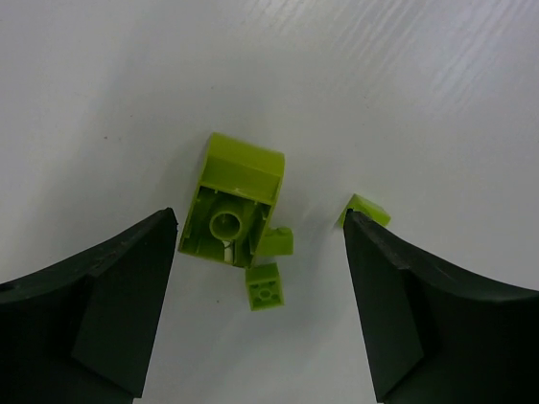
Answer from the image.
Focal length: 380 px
Input: How far from the tips of my gripper is the bright green lego at (263, 279)?
Output: Approximately 35 millimeters
